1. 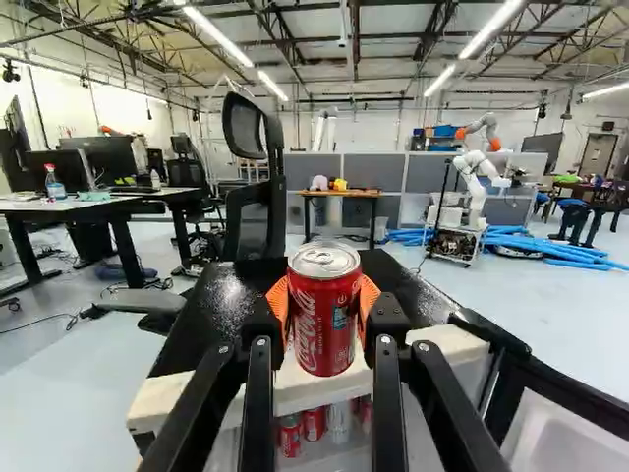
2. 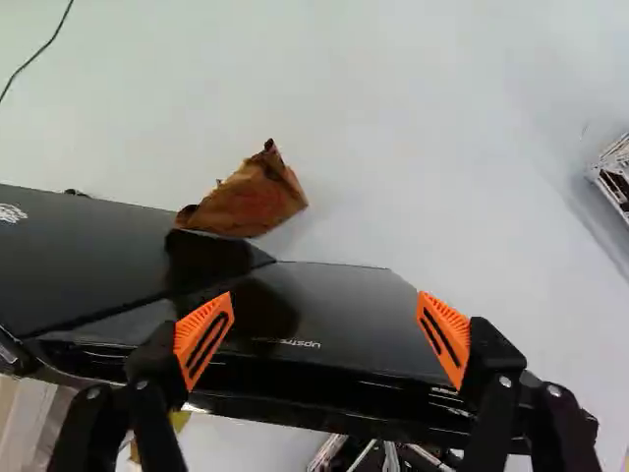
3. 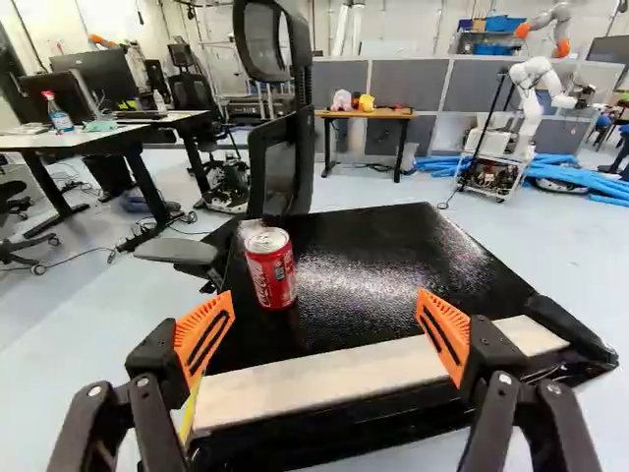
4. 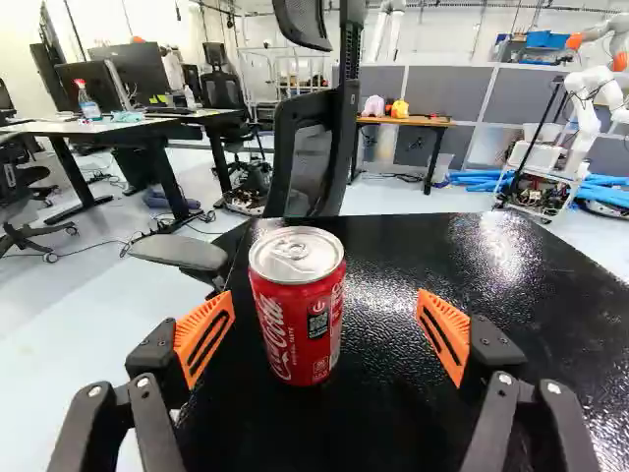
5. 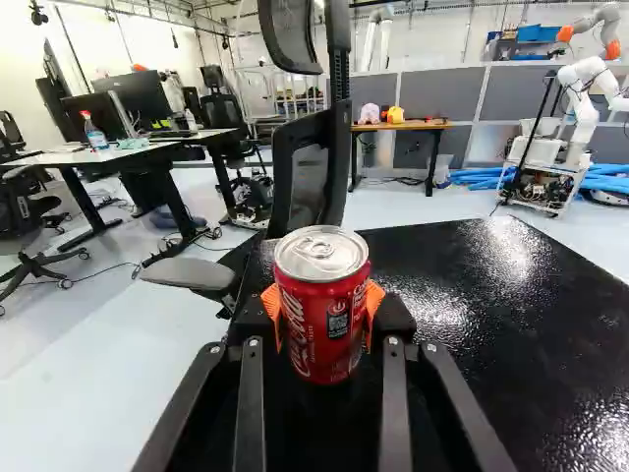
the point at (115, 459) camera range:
0.80 m
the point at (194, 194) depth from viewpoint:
3.20 m
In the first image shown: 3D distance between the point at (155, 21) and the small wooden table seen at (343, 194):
5.74 m
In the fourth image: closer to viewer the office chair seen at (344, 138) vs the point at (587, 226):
the office chair seen at (344, 138)
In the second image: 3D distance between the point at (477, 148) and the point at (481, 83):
0.26 m
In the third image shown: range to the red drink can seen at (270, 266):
0.28 m
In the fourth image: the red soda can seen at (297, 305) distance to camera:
0.13 m
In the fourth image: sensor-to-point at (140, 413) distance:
0.09 m
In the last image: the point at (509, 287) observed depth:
0.29 m
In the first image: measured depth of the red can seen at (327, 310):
0.17 m
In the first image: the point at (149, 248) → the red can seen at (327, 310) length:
3.70 m
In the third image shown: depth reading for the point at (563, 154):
2.79 m
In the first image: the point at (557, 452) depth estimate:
0.26 m
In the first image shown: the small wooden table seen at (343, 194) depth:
2.76 m
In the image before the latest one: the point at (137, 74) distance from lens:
1.64 m
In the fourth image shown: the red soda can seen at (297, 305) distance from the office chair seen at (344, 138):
0.51 m
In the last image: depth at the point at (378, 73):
2.50 m
